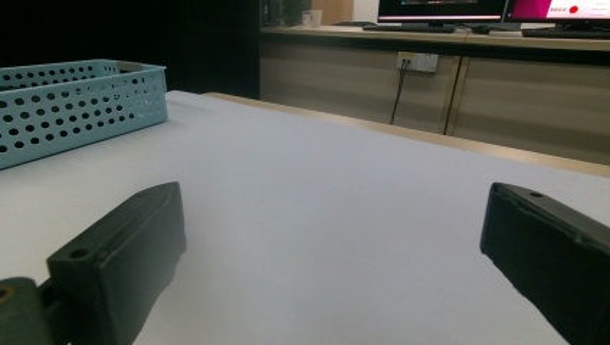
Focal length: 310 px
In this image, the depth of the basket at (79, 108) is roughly 15.4 in.
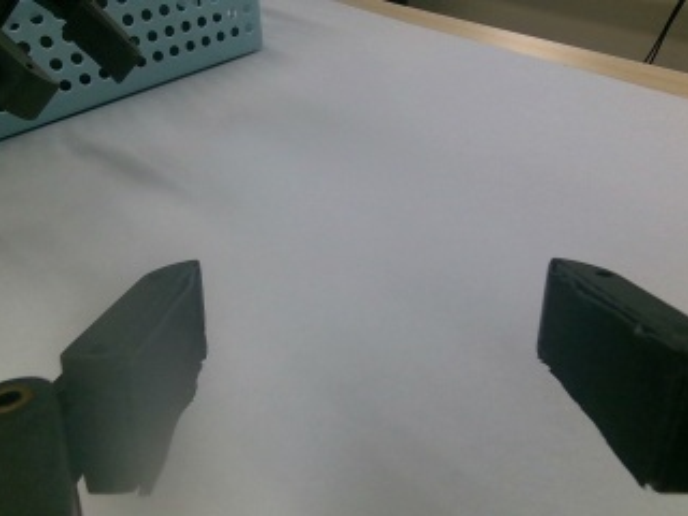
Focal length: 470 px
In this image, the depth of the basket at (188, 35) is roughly 14.8 in.
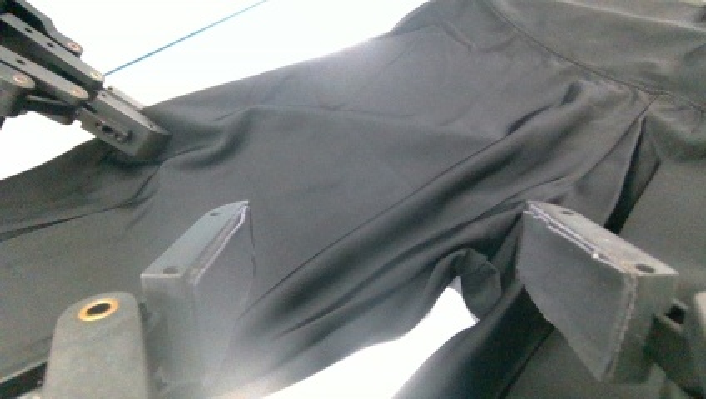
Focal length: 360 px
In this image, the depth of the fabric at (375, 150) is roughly 8.1 in.
